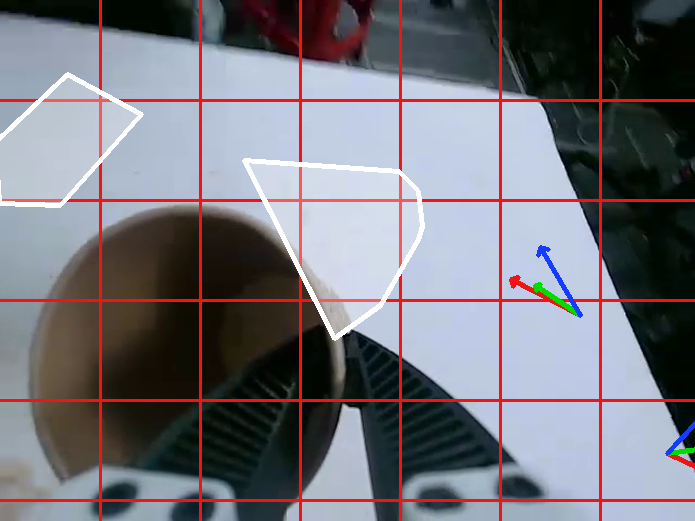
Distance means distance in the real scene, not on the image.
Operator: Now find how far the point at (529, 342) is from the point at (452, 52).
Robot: 161.1 cm
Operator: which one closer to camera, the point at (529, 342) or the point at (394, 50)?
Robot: the point at (529, 342)
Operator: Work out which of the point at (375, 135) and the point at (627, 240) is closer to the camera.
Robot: the point at (375, 135)
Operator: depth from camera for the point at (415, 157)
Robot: 45.1 cm
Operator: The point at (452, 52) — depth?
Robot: 178.3 cm
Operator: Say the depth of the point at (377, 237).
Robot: 40.2 cm
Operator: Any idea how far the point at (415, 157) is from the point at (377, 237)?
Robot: 9.7 cm
